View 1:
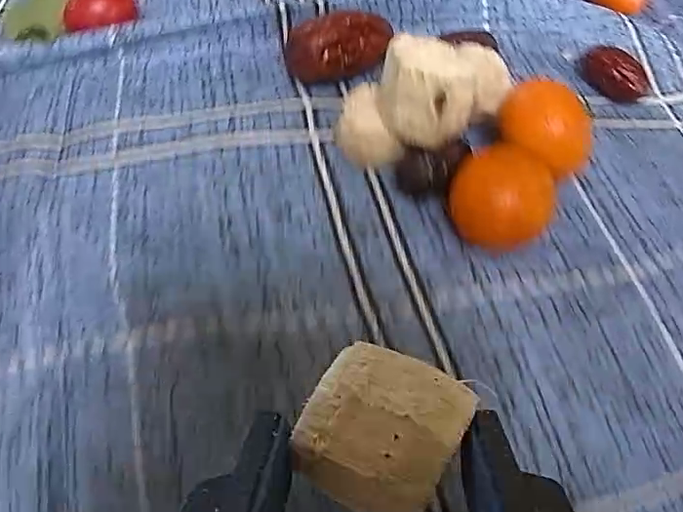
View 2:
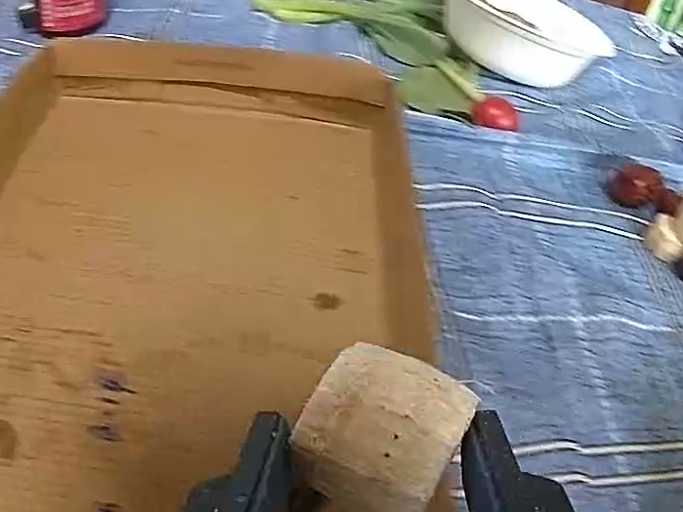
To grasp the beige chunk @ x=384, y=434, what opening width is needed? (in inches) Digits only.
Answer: 1.1
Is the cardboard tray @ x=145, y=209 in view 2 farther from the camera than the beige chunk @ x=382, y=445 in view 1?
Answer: yes
